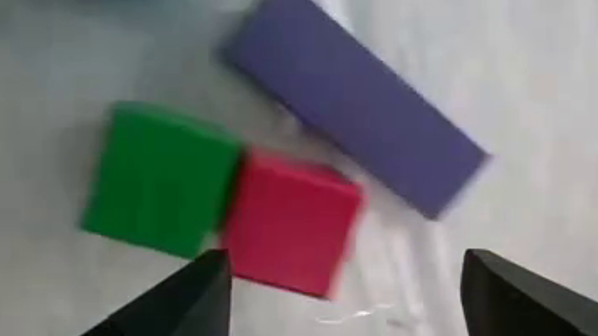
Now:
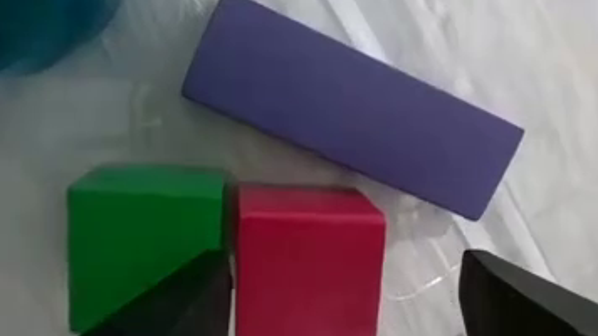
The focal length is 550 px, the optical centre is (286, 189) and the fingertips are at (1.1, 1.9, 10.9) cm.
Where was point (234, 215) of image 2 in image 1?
[243, 164]
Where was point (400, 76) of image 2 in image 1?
[402, 86]
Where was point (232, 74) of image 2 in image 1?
[268, 49]
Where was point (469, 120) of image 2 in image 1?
[446, 137]
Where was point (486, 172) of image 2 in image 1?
[448, 182]
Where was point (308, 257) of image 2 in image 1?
[295, 211]
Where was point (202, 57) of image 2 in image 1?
[250, 29]
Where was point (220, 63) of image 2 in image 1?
[266, 37]
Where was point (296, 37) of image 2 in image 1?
[329, 32]
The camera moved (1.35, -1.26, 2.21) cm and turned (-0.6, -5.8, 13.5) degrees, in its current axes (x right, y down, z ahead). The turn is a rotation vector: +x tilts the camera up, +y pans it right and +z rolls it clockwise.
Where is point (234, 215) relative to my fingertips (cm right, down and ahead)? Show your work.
In image 1: (243, 164)
Lens distortion: small
Corrected for the turn = (243, 164) rotated by (0.6, 5.8, -13.5) degrees = (293, 163)
Parallax in x = 293 - 234 = 59 px
Pixels from centre = 293 - 286 = 7 px
Depth = (focal length · move right - pixels from centre · move ahead) / parallax = (550 · 1.35 - 7 · 2.21) / 59 = (742.5 - 15.47) / 59 = 727.03 / 59 = 12.3 cm
Right of the camera = (x - centre x) · depth / focal length = (234 - 286) · 12.3 / 550 = -1.2 cm
Down from the camera = (y - centre y) · depth / focal length = (215 - 189) · 12.3 / 550 = 0.6 cm
Offset = (right, down, depth) - fingertips = (-1.2, 0.6, 12.3) - (1.1, 1.9, 10.9) = (-2.3, -1.3, 1.4) cm
Would closing now pinch that exact spot? no
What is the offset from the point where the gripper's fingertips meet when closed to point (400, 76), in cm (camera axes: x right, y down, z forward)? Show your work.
In image 1: (402, 86)
Lens distortion: small
Corrected for the turn = (402, 86) rotated by (0.6, 5.8, -13.5) degrees = (432, 46)
Parallax in x = 432 - 400 = 32 px
Pixels from centre = 432 - 286 = 146 px
Depth = (focal length · move right - pixels from centre · move ahead) / parallax = (550 · 1.35 - 146 · 2.21) / 32 = (742.5 - 322.66) / 32 = 419.84 / 32 = 13.1 cm
Right of the camera = (x - centre x) · depth / focal length = (400 - 286) · 13.1 / 550 = 2.7 cm
Down from the camera = (y - centre y) · depth / focal length = (76 - 189) · 13.1 / 550 = -2.7 cm
Offset = (right, down, depth) - fingertips = (2.7, -2.7, 13.1) - (1.1, 1.9, 10.9) = (1.6, -4.6, 2.2) cm
Would closing now pinch that exact spot? no
